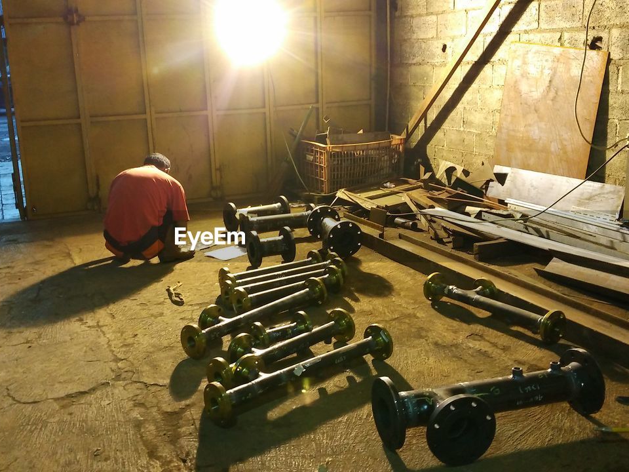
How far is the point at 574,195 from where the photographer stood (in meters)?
6.16

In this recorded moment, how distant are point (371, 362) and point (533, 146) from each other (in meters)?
3.76

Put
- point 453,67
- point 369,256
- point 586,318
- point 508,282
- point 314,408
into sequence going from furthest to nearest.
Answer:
point 453,67 > point 369,256 > point 508,282 > point 586,318 > point 314,408

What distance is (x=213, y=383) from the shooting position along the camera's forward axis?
10.7 feet

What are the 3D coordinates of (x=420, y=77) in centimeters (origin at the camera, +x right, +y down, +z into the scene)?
(142, -213, 844)

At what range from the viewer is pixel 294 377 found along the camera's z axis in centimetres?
353

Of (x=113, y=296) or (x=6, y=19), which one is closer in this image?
(x=113, y=296)

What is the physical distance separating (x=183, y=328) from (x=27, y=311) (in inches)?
64.8

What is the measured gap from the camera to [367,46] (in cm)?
911

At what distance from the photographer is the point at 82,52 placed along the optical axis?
302 inches

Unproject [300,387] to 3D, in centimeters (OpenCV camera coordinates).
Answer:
(-8, 89, 368)

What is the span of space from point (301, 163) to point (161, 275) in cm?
347

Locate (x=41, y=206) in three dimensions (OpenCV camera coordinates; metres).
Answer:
(-3.51, -0.38, 7.86)

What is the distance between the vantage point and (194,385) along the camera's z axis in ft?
12.2

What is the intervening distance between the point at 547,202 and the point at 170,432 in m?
4.60

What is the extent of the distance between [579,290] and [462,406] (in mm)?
2381

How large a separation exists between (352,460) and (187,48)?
6.50m

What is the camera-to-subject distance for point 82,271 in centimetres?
589

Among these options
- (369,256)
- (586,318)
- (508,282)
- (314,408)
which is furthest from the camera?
(369,256)

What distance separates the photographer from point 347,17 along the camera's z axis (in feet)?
29.2

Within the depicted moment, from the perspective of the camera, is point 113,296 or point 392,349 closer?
point 392,349

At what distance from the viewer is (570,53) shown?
6.21 meters

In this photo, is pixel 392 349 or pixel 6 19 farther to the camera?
pixel 6 19
